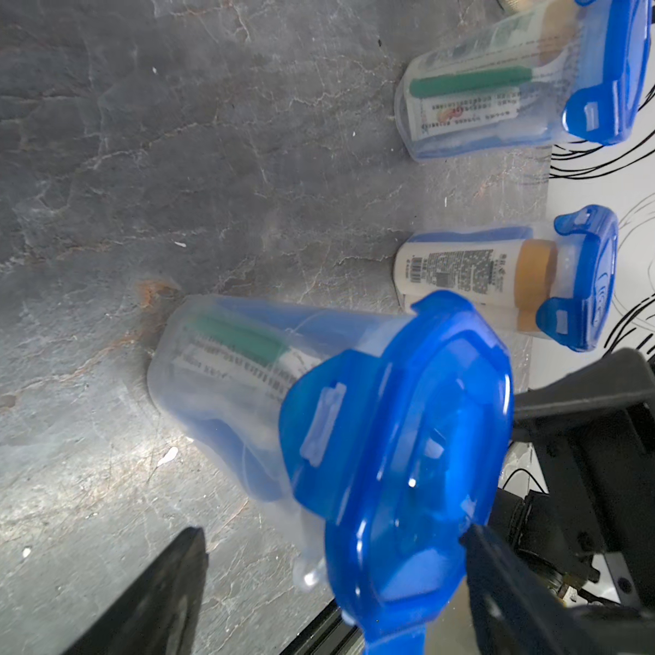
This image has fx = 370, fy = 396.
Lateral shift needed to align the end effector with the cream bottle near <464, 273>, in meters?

right: 0.10 meters

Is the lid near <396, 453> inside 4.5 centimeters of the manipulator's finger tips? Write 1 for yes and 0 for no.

1

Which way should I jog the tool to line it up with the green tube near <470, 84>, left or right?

right

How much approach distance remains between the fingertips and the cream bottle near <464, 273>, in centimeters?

20 centimeters

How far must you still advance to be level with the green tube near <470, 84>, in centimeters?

23 centimeters

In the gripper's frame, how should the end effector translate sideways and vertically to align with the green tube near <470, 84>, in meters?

right: 0.09 meters / up: 0.12 meters

